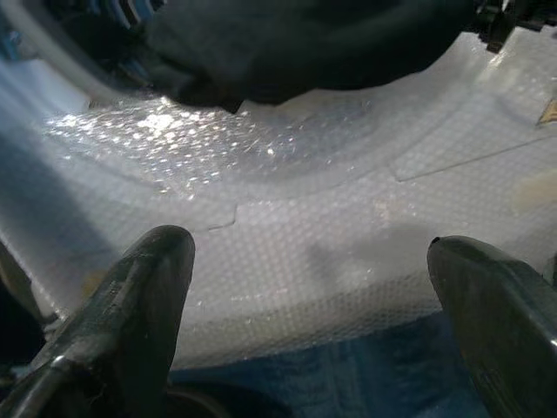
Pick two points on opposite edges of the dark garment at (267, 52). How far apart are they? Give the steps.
Physical size ≈ 19.3 cm
Edge pixels: (143, 52), (443, 52)
Size in the image = 443 - 143 = 300 px
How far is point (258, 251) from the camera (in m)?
0.308
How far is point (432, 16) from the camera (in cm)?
17.9
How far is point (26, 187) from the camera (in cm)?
27.3
